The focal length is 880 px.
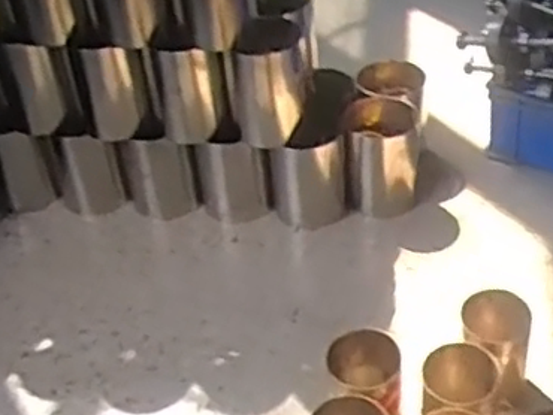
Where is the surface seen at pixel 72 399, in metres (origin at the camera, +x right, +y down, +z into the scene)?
(-0.255, 0.242, 1.169)

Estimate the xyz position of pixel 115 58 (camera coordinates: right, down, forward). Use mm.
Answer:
(-228, -215, 1285)

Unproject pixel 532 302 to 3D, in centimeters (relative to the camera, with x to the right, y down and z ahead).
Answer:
(36.9, 13.7, 123.7)

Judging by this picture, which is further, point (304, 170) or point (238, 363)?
point (304, 170)

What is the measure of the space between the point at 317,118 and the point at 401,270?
0.288m

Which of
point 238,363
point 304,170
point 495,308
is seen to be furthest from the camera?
point 304,170

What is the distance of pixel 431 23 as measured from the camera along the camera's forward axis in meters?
1.842

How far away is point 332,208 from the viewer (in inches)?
53.94

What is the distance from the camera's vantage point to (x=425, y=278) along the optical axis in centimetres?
128.9

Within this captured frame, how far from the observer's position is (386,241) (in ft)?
4.469

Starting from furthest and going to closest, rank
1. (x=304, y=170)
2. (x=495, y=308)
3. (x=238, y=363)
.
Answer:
1. (x=304, y=170)
2. (x=238, y=363)
3. (x=495, y=308)

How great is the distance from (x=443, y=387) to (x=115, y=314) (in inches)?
19.66

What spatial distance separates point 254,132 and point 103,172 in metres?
0.267

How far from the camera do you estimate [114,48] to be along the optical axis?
1.277m

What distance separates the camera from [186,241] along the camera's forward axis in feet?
4.459

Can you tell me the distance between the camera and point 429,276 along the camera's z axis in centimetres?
128.8

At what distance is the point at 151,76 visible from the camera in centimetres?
129.3

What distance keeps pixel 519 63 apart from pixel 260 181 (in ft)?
1.481

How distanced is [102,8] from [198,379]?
0.524 meters

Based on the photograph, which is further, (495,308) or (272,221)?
(272,221)

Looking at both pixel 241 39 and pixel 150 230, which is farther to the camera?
pixel 150 230

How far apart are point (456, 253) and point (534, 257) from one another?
118mm

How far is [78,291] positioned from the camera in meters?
1.310
